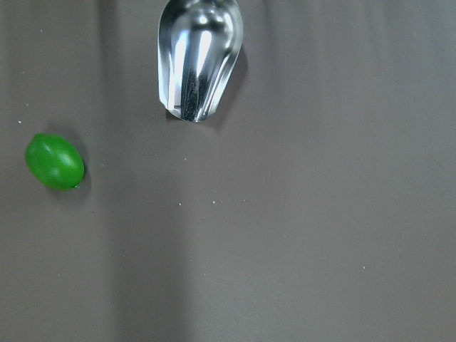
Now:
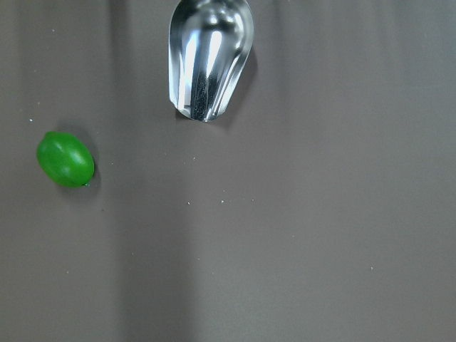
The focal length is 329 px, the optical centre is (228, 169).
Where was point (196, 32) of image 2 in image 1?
[185, 32]
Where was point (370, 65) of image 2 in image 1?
[360, 64]
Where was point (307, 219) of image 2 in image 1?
[299, 218]
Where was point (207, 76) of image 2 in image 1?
[197, 76]
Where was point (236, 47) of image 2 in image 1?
[225, 47]
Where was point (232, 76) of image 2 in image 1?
[222, 76]
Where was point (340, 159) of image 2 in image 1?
[331, 158]
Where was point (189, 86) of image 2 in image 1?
[179, 86]
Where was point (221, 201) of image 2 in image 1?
[213, 202]
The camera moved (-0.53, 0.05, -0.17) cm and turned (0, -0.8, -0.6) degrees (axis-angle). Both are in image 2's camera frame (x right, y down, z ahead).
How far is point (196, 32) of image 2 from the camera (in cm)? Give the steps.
Match in image 1: (185, 32)
Lens distortion: small
Without the rotation = (185, 32) rotated by (0, 0.8, 0.6) degrees = (191, 32)
Parallax in x = 191 - 196 = -5 px, too small to triangulate
Estimated depth ~ 38.1 cm
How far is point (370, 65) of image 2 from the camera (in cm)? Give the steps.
Match in image 1: (360, 64)
Lens distortion: small
Without the rotation = (360, 64) rotated by (0, 0.8, 0.6) degrees = (366, 65)
Parallax in x = 366 - 370 = -4 px, too small to triangulate
Estimated depth ~ 39.8 cm
